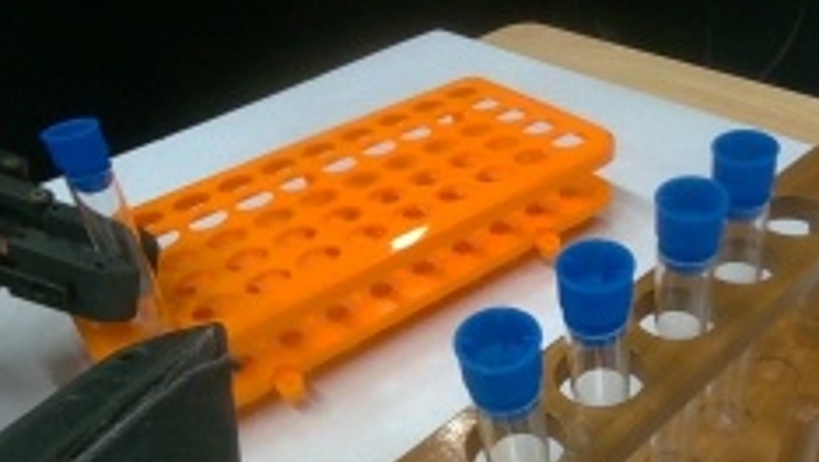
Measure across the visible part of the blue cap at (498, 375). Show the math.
True span ≈ 2.0 cm
Opposite edges: (498, 309), (498, 414)
Span in pixels = 414 − 309 = 105 px
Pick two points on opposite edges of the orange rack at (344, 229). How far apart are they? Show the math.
True span ≈ 20.7 cm
Opposite edges: (171, 321), (610, 146)
Span in pixels = √((610 − 171)² + (321 − 146)²) = 473 px
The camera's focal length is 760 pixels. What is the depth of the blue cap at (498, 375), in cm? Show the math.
Depth = focal length × true span / span in pixels = 760 × 2.0 / 105 = 14.5 cm
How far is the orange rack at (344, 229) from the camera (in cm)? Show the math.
Depth = focal length × true span / span in pixels = 760 × 20.7 / 473 = 33.3 cm
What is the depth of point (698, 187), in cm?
17.5
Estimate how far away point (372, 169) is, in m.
0.362
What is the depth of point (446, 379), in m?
0.316
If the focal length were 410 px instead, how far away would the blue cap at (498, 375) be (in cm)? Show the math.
Depth = focal length × true span / span in pixels = 410 × 2.0 / 105 = 7.8 cm
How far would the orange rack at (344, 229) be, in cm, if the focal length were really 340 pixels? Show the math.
Depth = focal length × true span / span in pixels = 340 × 20.7 / 473 = 14.9 cm
